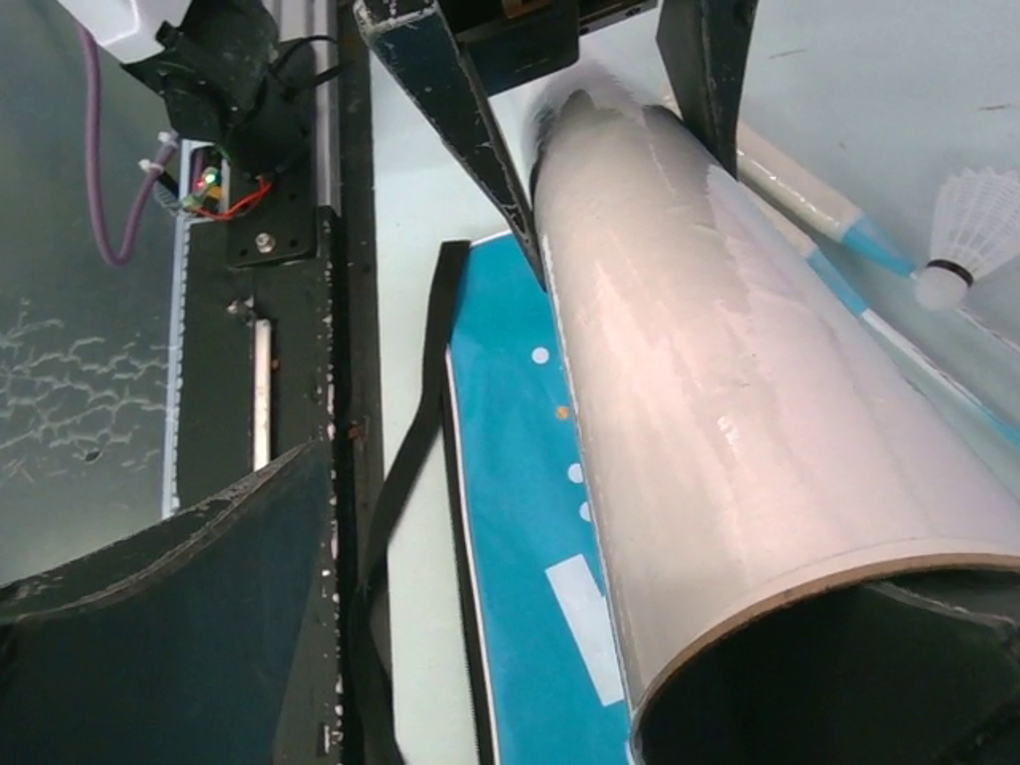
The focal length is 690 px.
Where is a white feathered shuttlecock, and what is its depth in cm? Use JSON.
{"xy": [992, 211], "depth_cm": 38.3}
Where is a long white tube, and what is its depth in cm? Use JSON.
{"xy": [786, 478], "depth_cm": 9.3}
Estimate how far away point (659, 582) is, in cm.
9.3
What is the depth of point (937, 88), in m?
0.47
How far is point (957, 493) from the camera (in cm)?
8.8
